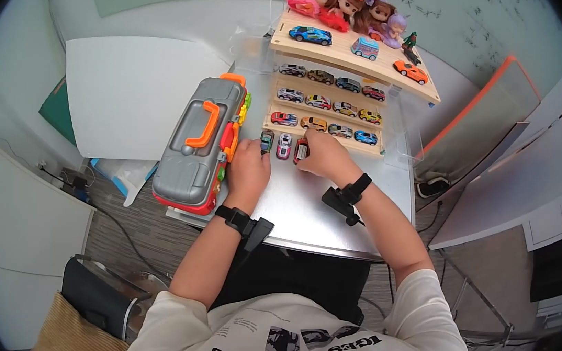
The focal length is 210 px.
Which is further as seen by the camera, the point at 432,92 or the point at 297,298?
the point at 297,298

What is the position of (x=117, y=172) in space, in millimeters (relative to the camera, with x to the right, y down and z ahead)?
(-1070, -22, 1081)

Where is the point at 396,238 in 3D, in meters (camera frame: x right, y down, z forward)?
(0.203, 0.110, 0.320)

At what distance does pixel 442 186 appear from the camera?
4.309ft

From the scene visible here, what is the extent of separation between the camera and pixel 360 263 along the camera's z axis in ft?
1.666

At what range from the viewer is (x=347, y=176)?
0.361 m

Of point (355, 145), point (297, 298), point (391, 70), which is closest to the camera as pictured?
point (391, 70)

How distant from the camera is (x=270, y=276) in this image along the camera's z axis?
48.0cm

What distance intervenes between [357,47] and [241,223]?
368 mm

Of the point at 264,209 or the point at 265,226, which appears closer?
the point at 265,226

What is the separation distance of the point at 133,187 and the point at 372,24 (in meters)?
1.400

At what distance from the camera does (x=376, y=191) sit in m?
0.361

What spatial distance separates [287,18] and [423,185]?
4.905 feet

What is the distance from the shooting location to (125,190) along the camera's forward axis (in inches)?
42.12

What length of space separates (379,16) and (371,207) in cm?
38.3

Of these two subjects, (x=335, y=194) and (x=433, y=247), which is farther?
(x=433, y=247)

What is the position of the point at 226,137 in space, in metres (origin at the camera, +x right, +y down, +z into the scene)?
(-0.095, -0.066, 0.356)

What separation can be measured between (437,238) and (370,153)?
4.198 ft

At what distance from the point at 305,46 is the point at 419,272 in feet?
1.377

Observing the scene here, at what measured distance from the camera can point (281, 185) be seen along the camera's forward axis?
1.520 feet

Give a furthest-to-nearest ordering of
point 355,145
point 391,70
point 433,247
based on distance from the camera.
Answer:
point 433,247 → point 355,145 → point 391,70

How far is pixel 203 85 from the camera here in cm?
38.4

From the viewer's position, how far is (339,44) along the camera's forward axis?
0.310 metres
